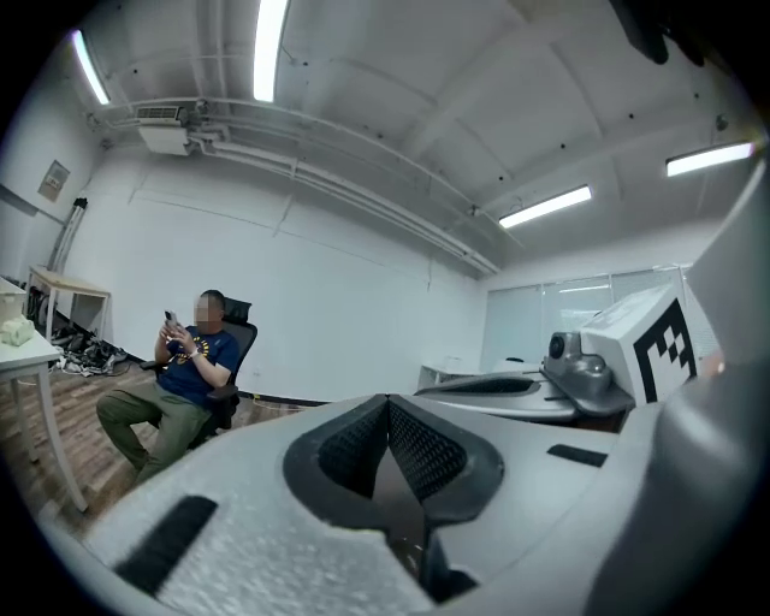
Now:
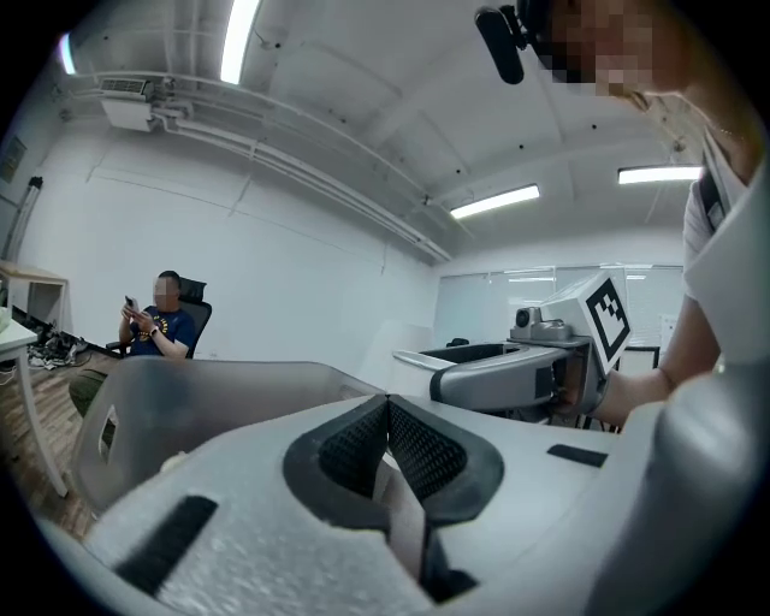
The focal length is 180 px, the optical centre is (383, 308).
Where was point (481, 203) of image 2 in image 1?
[530, 210]
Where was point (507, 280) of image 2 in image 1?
[558, 292]
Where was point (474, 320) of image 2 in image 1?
[525, 337]
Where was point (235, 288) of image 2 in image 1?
[280, 306]
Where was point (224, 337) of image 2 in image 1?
[269, 357]
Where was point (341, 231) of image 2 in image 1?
[385, 248]
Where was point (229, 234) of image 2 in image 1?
[273, 253]
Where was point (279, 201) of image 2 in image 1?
[322, 220]
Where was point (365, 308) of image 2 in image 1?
[411, 327]
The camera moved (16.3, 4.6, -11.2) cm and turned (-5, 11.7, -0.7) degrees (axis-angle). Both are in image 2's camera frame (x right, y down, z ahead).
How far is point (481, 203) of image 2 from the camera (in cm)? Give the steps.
Match in image 1: (530, 210)
Lens distortion: too large to triangulate
Estimated depth ≈ 194.0 cm
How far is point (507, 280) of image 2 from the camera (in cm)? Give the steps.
Match in image 1: (558, 292)
Lens distortion: too large to triangulate
Estimated depth ≈ 263.0 cm
